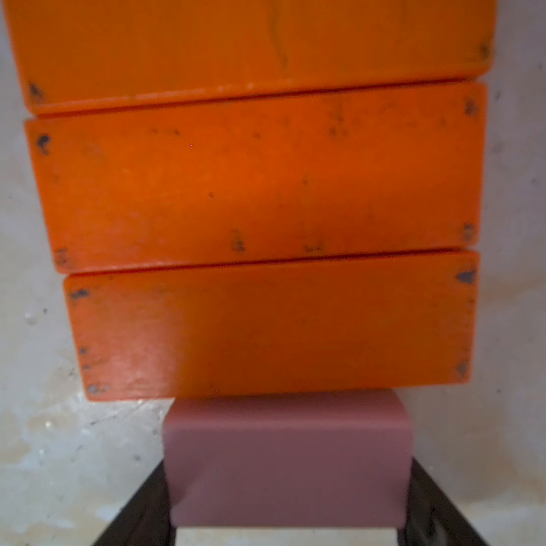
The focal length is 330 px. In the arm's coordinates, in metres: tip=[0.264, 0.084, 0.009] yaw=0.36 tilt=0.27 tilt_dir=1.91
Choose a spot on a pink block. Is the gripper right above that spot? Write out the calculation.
Pink block: at (288, 460)
Spot straight below the gripper: (277, 480)
Offset right in the picture ≈ 0.003 m
Offset up in the picture ≈ 0.016 m
Picture right, in the arm's axes = (cos(yaw), sin(yaw)) = (cos(0.36), sin(0.36)) = (0.936, 0.352)
Picture up, in the arm's axes = (-sin(yaw), cos(yaw)) = (-0.352, 0.936)
Move = offset right × picture right + offset up × picture up = 0.003 × (0.936, 0.352) + 0.016 × (-0.352, 0.936) = (-0.003, 0.016) m
New position = tip + move = (0.264, 0.084) + (-0.003, 0.016) = (0.261, 0.100) m
Length of the move = √((-0.003)² + 0.016²) = 0.016 m
Lined up (within 0.02 m)? 0.016 < 0.02, so yes
